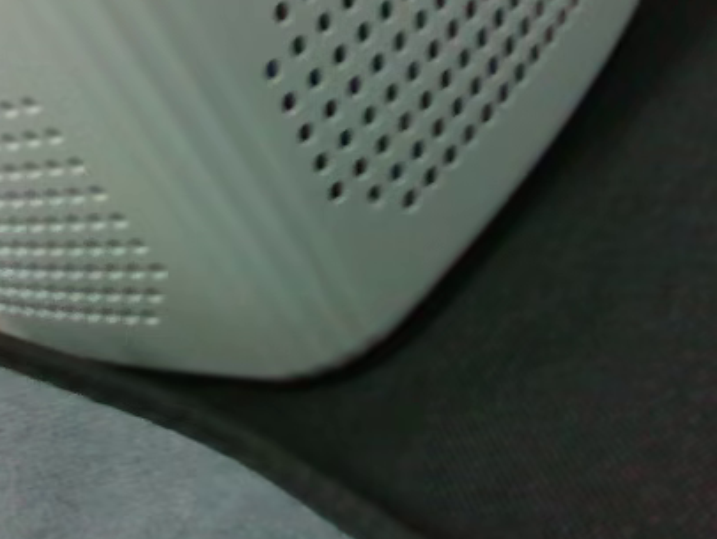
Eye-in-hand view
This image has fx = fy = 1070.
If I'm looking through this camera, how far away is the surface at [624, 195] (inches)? The camera sees the surface at [624, 195] at a depth of 13.4 inches.
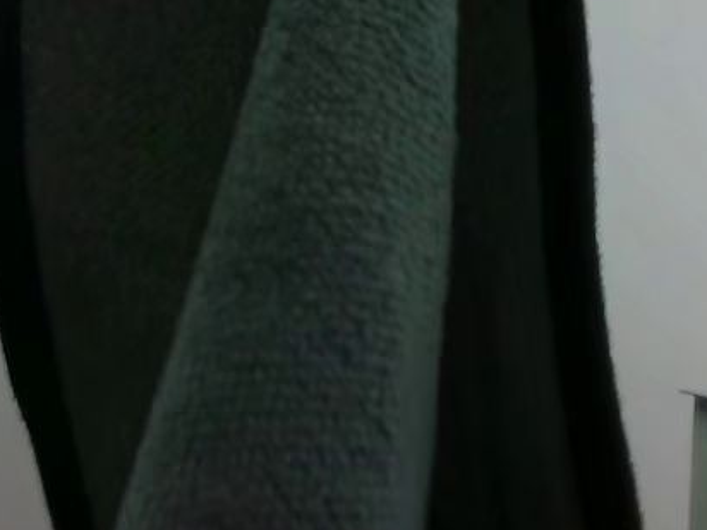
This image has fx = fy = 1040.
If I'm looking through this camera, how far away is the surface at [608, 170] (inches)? The camera sees the surface at [608, 170] at a depth of 32.5 inches.
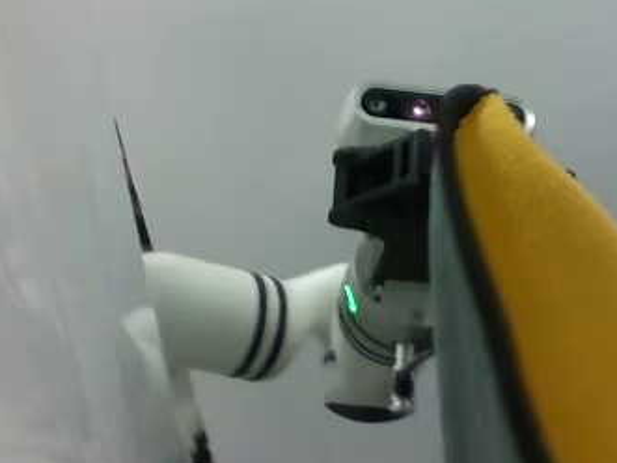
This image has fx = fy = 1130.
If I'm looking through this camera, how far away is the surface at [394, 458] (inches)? The camera sees the surface at [394, 458] at a depth of 34.8 inches.
